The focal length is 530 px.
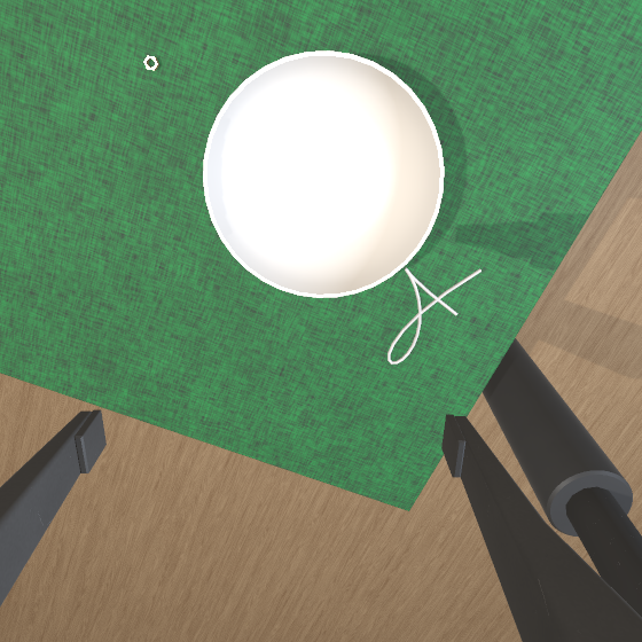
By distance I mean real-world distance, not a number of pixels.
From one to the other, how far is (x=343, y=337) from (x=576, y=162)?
0.25m

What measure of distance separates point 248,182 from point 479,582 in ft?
5.25

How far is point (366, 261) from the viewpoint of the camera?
17.76 inches

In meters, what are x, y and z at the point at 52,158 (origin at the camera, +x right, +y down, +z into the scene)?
(-0.228, -0.137, 0.450)

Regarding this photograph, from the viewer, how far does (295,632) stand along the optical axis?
1.73 meters

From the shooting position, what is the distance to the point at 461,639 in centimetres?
173.0

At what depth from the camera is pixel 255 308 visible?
0.50 m

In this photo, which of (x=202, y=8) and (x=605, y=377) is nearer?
(x=202, y=8)

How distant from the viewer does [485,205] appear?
1.513ft

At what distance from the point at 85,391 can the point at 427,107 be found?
420 millimetres

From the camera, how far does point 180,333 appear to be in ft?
1.68

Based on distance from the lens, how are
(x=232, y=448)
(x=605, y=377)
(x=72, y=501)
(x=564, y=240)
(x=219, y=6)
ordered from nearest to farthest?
1. (x=219, y=6)
2. (x=564, y=240)
3. (x=232, y=448)
4. (x=605, y=377)
5. (x=72, y=501)

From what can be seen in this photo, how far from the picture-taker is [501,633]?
1717mm

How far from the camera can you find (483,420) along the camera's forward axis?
1404mm

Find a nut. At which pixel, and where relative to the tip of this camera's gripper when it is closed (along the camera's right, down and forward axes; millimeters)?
(147, 63), offset (-122, -235, 257)

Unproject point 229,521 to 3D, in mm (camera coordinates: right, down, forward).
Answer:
(-265, 582, 1549)

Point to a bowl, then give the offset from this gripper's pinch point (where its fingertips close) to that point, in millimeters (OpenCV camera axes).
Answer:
(323,174), offset (16, -156, 288)

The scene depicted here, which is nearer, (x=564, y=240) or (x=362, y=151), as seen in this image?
(x=362, y=151)

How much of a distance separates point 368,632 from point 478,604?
1.195 feet
